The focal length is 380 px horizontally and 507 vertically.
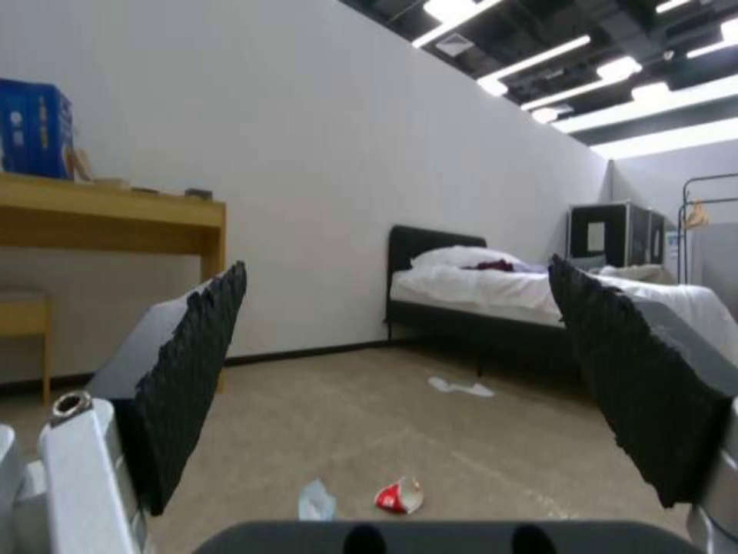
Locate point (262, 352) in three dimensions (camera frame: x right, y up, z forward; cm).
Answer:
(-75.7, -40.1, 263.2)

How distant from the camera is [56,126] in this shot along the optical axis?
1.614 m

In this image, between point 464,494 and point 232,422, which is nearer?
point 464,494

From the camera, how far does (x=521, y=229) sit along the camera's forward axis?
15.354ft

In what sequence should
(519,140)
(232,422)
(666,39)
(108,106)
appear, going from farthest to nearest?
1. (666,39)
2. (519,140)
3. (108,106)
4. (232,422)

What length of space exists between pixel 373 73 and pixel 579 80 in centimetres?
619.1

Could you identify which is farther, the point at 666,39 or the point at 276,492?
the point at 666,39

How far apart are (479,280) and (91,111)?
2.445 m

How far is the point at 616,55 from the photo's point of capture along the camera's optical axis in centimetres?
682.7

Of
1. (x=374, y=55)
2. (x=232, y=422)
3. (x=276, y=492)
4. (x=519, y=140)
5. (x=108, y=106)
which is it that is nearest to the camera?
(x=276, y=492)

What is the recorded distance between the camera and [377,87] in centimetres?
322.8

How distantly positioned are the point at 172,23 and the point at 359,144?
1441mm

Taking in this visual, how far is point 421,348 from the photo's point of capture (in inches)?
132.20

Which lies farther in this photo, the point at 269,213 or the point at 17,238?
the point at 269,213

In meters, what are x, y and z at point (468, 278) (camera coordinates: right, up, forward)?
(0.708, -0.012, 2.710)

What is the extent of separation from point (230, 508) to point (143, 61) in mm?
1994

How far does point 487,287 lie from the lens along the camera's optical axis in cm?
255.9

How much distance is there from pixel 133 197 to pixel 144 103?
0.591 m

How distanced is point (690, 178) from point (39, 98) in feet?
23.147

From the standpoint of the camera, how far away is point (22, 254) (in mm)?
1869

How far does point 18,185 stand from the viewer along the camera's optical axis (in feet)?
5.158

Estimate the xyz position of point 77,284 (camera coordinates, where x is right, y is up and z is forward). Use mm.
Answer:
(-1579, -32, 2006)

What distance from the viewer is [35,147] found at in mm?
1573
